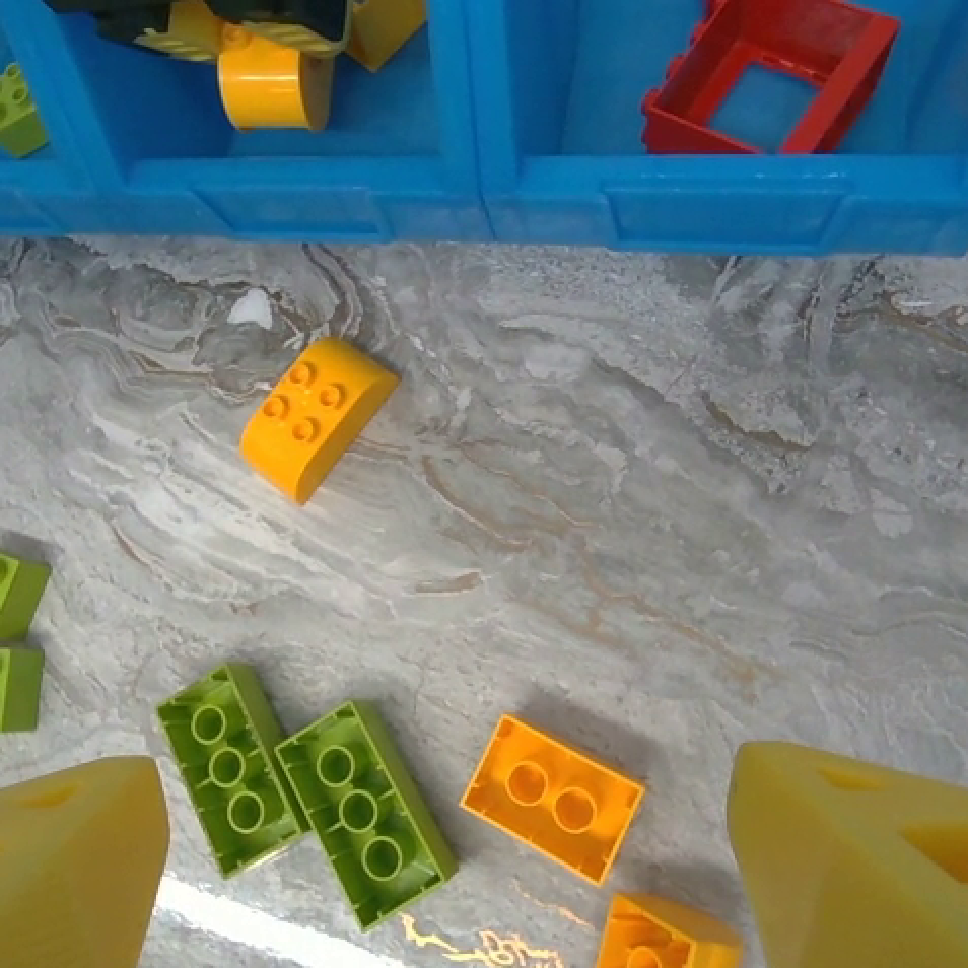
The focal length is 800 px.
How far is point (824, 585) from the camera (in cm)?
25.6
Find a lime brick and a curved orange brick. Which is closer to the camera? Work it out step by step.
Lime brick: at (13, 106), depth ≈ 37.6 cm
Curved orange brick: at (317, 417), depth ≈ 29.5 cm
Compare the depths: 29.5 < 37.6
Closer: curved orange brick
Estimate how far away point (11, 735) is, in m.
0.315
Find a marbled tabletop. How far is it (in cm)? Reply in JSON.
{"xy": [759, 506], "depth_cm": 26.7}
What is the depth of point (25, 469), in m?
0.347
